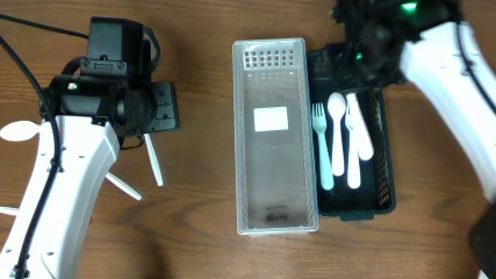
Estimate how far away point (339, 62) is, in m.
0.717
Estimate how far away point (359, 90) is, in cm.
72.7
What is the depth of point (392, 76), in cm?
72.8
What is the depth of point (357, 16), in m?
0.646
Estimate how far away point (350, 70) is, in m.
0.718
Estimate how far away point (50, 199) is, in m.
0.452
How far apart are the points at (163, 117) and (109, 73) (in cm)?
13.5
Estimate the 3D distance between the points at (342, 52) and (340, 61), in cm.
1.2
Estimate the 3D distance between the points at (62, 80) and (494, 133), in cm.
41.6
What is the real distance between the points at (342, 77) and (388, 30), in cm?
16.7
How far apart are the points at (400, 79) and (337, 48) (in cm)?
9.7
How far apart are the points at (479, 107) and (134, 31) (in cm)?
37.8
